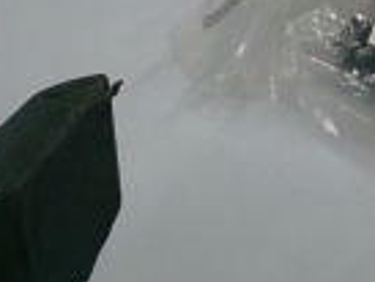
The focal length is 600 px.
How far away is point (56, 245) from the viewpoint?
0.277ft

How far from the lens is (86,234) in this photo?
95 millimetres

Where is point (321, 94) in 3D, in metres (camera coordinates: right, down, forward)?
(0.055, -0.019, 0.239)

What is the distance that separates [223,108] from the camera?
24.5cm

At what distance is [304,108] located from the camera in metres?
0.241

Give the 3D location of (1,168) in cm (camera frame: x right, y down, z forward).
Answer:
(-2.3, 0.3, 7.9)

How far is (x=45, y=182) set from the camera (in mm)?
82

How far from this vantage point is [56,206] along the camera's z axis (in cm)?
8.4

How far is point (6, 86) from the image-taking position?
0.261 metres

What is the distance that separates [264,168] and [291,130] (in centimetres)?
2.1

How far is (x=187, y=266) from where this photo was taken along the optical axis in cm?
20.4

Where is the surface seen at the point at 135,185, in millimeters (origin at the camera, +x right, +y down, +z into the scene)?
(-18, 16, 226)

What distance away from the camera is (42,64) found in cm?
26.7
